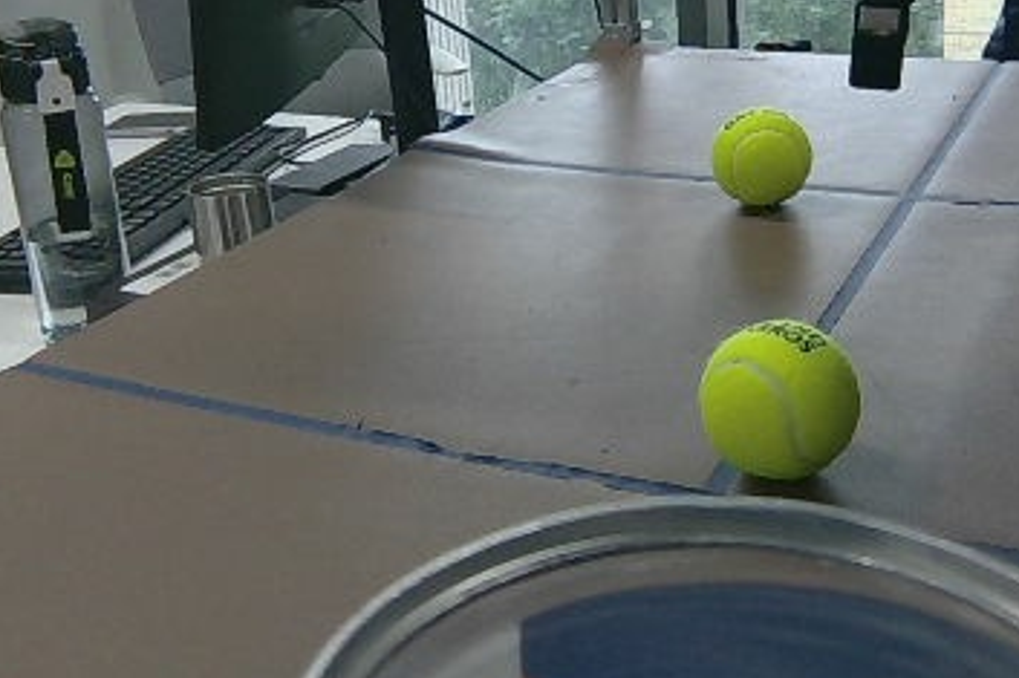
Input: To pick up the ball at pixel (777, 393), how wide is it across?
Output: 65 mm.
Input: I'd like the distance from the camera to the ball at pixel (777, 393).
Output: 544 mm.
